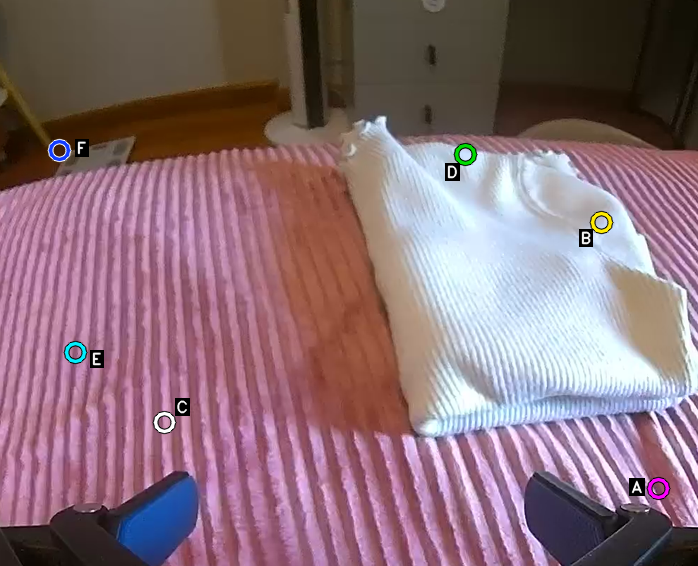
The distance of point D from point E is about 37.1 centimetres.
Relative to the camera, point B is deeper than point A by 12.6 centimetres.
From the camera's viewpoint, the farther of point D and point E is point D.
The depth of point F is 168.7 centimetres.
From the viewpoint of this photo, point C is 31.4 centimetres away.
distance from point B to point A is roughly 21.6 centimetres
